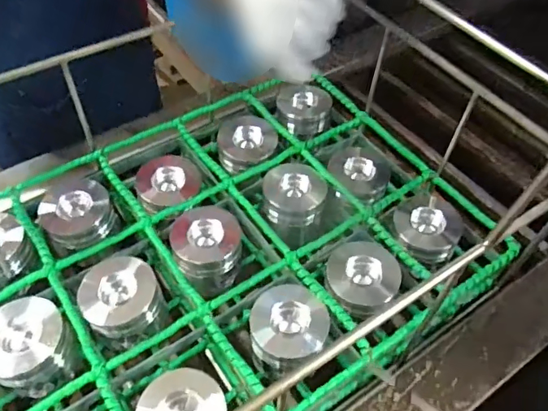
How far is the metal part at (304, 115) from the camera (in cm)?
84.0
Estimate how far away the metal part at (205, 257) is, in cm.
67.5
